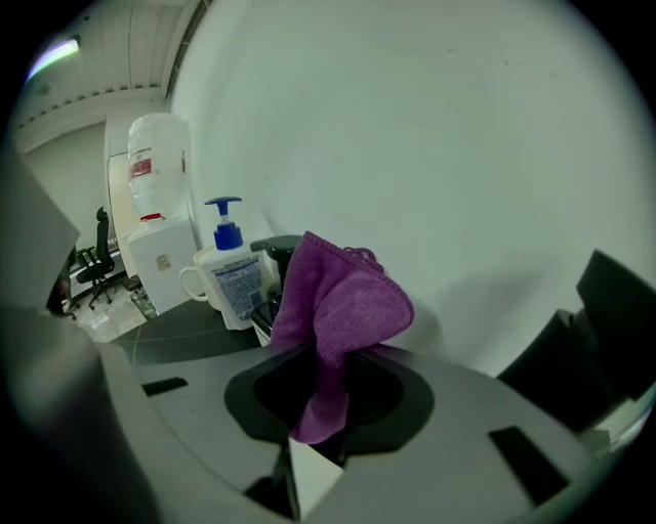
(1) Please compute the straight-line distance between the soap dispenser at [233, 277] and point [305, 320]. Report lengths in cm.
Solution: 11.5
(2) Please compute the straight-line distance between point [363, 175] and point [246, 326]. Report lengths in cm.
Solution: 22.4
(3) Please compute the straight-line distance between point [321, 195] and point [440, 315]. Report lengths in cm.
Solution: 13.6
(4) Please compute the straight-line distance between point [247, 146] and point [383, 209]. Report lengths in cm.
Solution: 20.3
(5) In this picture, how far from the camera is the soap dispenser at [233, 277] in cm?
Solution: 16.0
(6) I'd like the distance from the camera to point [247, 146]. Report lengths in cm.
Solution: 16.7
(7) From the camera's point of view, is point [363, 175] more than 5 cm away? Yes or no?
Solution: Yes.
